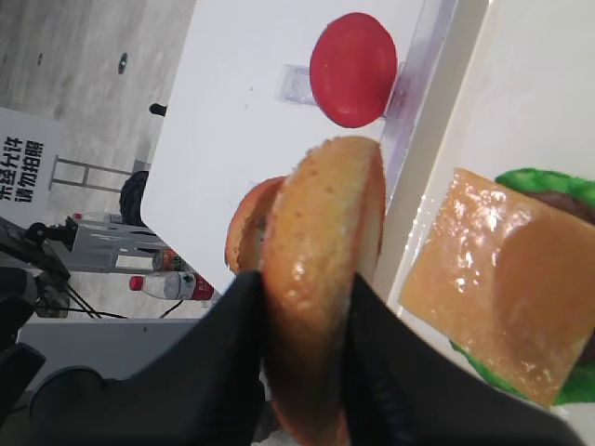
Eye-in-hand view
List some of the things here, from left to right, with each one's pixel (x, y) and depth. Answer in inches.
1. white paper sign: [30, 145]; 107.7 in
2. plastic bottle: [103, 216]; 59.0 in
3. plastic bottle: [173, 285]; 44.4 in
4. white tray: [227, 129]; 21.8 in
5. clear plastic piece: [295, 87]; 18.5 in
6. red tomato slice: [353, 63]; 12.9 in
7. orange cheese slice: [508, 276]; 8.4 in
8. green lettuce: [522, 179]; 10.1 in
9. white tray: [526, 98]; 11.4 in

